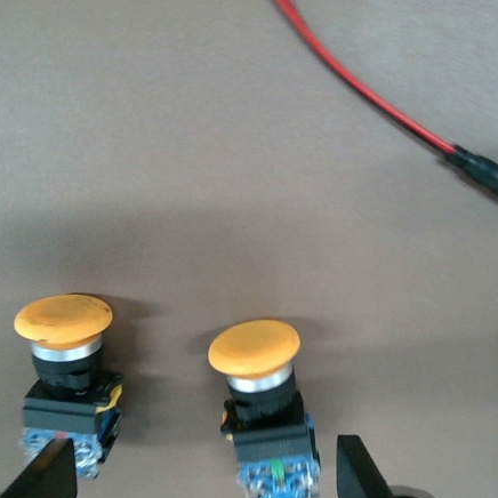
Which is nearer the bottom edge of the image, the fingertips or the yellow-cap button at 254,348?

The fingertips

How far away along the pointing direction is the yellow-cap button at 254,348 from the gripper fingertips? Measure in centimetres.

2.0 centimetres

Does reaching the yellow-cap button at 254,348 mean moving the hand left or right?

Right

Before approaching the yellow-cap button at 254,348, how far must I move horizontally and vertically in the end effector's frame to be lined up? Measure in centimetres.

1.7 centimetres right, 3.2 centimetres up

